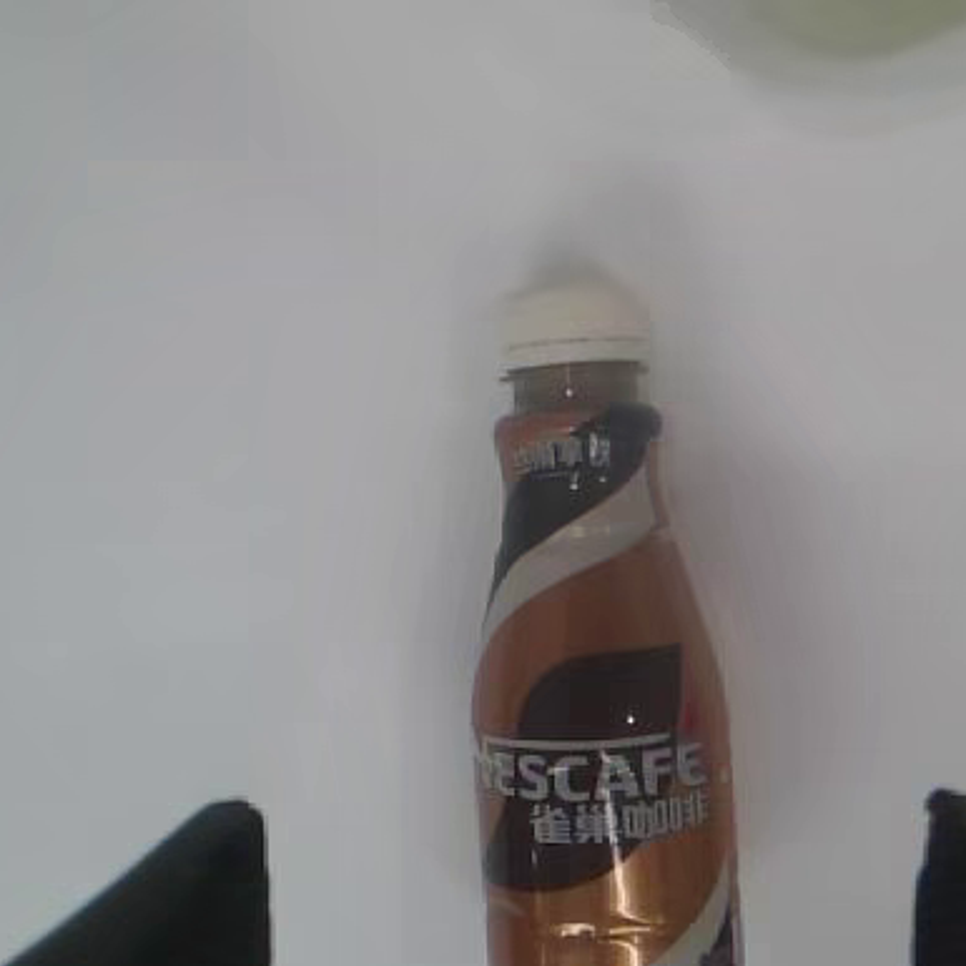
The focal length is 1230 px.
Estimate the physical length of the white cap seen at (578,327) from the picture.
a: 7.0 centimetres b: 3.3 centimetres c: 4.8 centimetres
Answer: b
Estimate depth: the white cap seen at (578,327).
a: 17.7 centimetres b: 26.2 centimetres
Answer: b
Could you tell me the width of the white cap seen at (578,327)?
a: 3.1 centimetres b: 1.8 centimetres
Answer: b
